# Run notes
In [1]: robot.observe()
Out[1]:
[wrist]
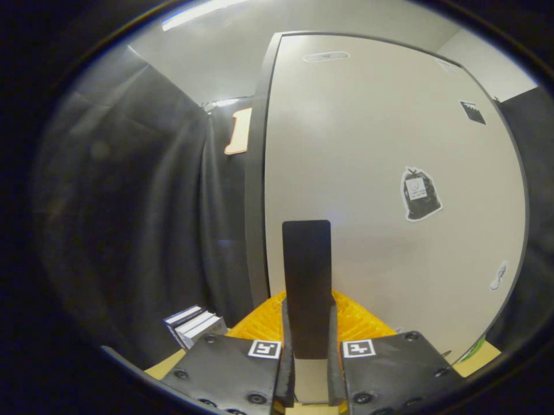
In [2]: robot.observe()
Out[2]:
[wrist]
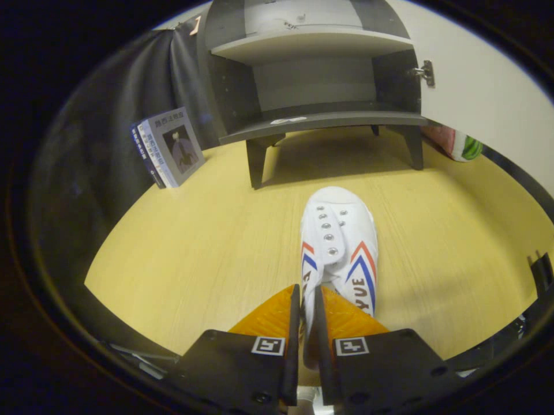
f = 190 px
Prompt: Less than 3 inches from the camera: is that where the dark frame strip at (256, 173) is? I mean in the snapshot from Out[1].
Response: No

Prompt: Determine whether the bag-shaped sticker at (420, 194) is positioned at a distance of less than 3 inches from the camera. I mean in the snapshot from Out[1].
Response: No

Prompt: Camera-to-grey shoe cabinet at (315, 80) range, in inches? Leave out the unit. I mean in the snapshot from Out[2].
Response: 16.0

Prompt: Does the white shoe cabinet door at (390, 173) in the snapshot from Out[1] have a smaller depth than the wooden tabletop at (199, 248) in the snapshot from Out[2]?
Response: Yes

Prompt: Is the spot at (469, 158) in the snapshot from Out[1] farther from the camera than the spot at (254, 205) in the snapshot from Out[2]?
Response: No

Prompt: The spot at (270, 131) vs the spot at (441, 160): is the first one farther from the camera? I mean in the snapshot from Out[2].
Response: No

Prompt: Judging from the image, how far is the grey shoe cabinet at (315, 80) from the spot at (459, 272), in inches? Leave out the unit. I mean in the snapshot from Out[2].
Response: 22.8

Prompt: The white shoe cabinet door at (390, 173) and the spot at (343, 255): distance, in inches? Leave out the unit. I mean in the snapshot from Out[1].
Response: 3.4

